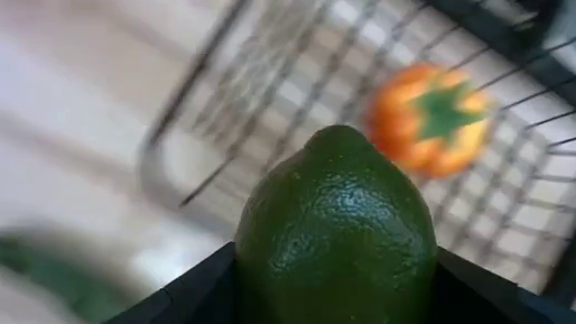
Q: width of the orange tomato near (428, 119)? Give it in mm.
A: 78 mm
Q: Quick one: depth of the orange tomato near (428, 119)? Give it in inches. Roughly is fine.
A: 9 in
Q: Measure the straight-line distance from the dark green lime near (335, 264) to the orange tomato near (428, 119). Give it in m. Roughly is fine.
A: 0.18 m
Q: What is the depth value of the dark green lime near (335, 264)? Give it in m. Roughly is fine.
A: 0.08 m
